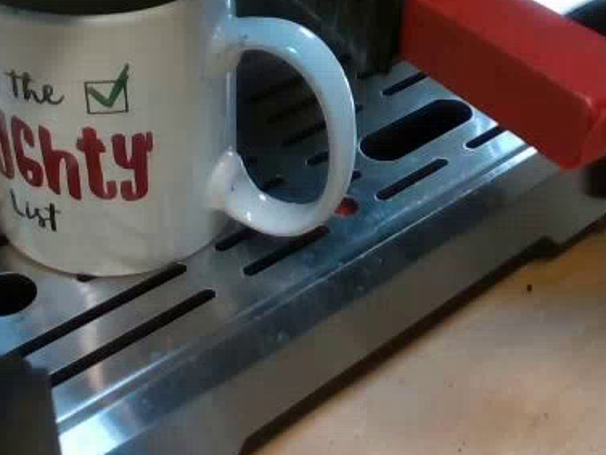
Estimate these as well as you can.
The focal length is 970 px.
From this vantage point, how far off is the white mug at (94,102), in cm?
27.5
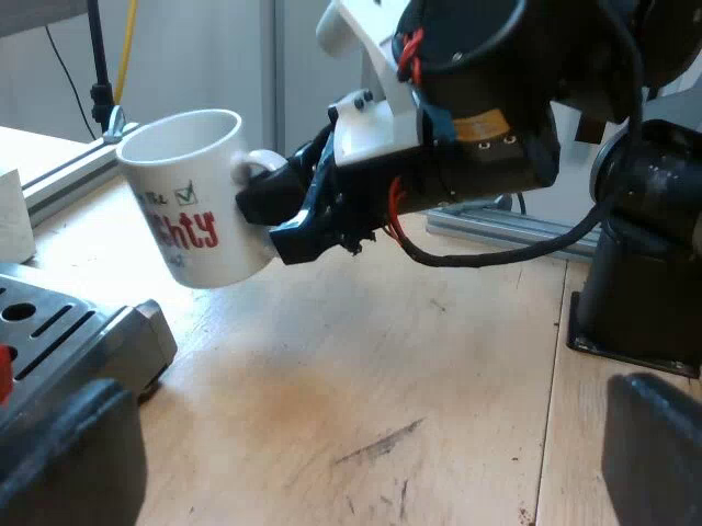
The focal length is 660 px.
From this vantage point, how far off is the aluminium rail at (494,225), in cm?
63.4
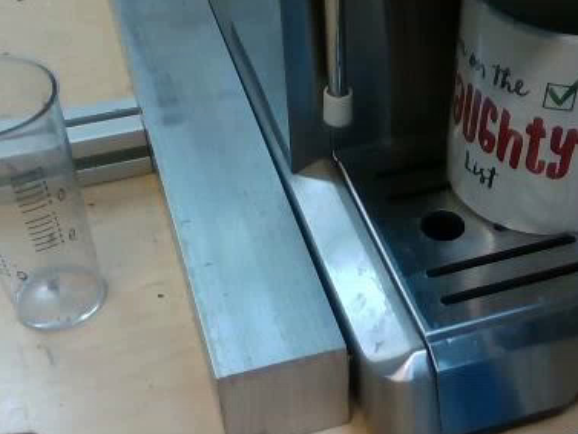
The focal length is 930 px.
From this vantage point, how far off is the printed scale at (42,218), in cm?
38.4
